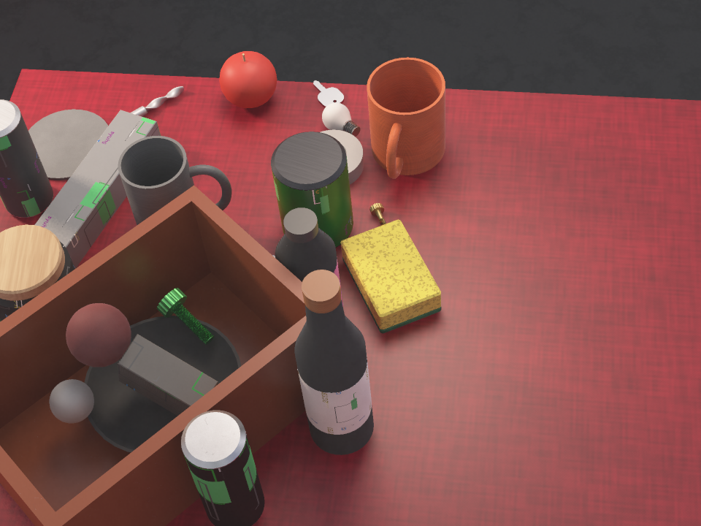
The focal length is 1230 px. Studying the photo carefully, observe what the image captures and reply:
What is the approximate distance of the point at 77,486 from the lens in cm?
112.5

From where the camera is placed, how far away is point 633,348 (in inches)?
46.23

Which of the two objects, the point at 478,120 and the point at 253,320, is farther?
the point at 478,120

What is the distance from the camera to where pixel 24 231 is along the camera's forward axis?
3.862 ft

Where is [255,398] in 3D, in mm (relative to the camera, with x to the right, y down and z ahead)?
(-83, 118, 1074)

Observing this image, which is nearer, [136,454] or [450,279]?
[136,454]

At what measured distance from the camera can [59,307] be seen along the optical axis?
1118 millimetres

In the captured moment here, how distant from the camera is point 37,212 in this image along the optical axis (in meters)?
1.31

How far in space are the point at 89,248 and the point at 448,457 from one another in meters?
0.44

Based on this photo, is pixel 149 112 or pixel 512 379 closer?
pixel 512 379

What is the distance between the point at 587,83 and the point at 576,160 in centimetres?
129.2

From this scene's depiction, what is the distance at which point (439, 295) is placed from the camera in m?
1.19

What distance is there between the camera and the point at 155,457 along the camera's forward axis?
3.330 ft

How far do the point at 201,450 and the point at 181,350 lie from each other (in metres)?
0.22

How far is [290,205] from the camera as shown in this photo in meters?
1.21

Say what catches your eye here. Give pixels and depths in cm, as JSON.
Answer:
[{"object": "mug", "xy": [407, 131], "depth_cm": 126.0}, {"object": "bolt", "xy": [178, 308], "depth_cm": 117.8}]

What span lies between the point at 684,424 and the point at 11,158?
0.70m

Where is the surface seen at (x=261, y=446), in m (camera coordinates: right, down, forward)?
(-0.083, 0.170, 1.138)
